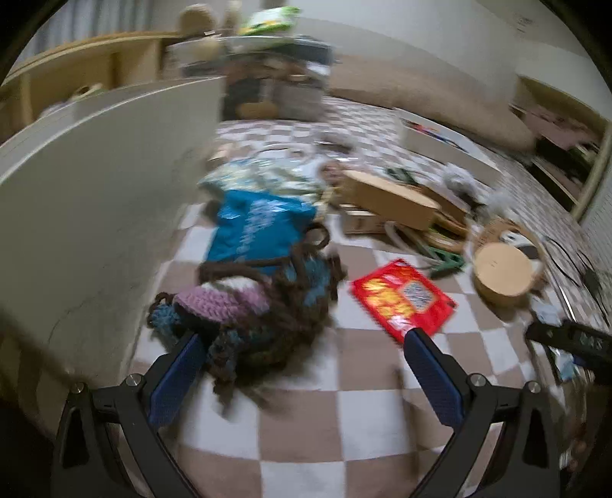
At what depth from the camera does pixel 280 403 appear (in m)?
0.10

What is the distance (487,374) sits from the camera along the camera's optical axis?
11.3cm

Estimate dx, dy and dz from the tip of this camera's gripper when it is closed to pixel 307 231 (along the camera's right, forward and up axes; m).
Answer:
(0.003, 0.032, 0.057)

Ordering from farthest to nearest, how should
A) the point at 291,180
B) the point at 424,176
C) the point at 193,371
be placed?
the point at 424,176 > the point at 291,180 > the point at 193,371

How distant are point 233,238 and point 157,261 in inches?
2.33

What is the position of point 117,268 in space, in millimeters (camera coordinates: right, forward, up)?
(-91, 89, -3)

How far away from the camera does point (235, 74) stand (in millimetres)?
355

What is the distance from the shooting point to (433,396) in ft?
0.24

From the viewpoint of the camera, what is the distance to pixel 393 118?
0.65 meters

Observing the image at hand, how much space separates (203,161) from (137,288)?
16.4cm

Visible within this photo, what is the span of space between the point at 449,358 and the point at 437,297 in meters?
0.09

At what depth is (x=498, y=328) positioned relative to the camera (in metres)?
0.14

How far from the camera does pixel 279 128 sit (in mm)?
394

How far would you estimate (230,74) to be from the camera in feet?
1.16

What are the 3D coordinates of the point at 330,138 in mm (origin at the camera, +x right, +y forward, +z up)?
(39, 304, 180)

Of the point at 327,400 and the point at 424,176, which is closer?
the point at 327,400

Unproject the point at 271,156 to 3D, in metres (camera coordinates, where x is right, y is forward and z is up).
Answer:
(-0.044, 0.290, 0.143)

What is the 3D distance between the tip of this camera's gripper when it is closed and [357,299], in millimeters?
41

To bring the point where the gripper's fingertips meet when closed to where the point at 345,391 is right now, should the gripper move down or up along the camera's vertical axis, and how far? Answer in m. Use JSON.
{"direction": "down", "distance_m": 0.031}

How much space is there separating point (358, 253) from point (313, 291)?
0.09 m

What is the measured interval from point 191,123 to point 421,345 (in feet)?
0.73

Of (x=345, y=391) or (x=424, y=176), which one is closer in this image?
(x=345, y=391)

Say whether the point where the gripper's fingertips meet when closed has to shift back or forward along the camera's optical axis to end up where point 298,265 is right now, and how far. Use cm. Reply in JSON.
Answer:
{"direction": "back", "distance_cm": 2.5}

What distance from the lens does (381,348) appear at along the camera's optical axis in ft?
0.41

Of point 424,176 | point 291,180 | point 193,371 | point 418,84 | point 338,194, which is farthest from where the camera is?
point 418,84

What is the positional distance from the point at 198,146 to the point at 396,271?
21.1 cm
